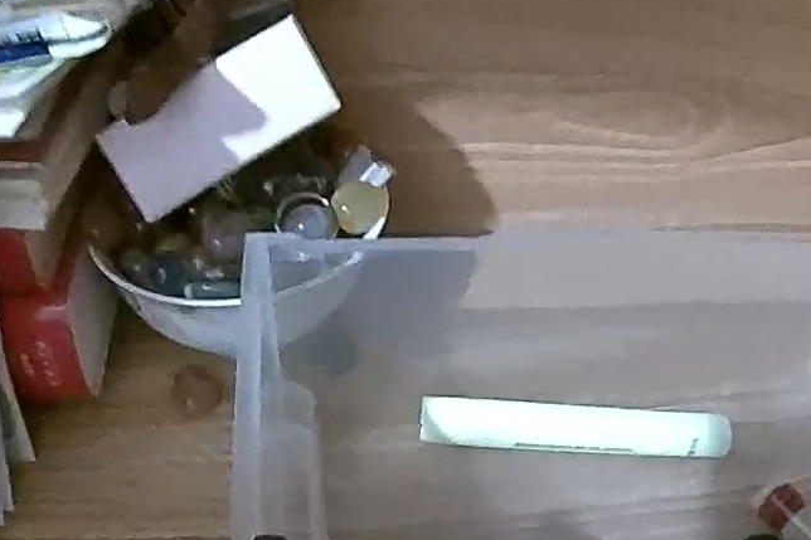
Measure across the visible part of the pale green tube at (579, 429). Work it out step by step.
Real size ≈ 10.8 cm
Opposite edges: (420, 420), (731, 439)
Apparent size = √((731 − 420)² + (439 − 420)²) = 312 px
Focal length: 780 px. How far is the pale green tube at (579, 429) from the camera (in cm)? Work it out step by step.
Distance from the camera = focal length × real size / apparent size = 780 × 10.8 / 312 = 27.0 cm
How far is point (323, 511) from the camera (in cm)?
23.2
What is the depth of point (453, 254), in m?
0.220
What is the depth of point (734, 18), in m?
0.311
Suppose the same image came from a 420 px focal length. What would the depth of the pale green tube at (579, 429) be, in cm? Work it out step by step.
Distance from the camera = focal length × real size / apparent size = 420 × 10.8 / 312 = 14.5 cm
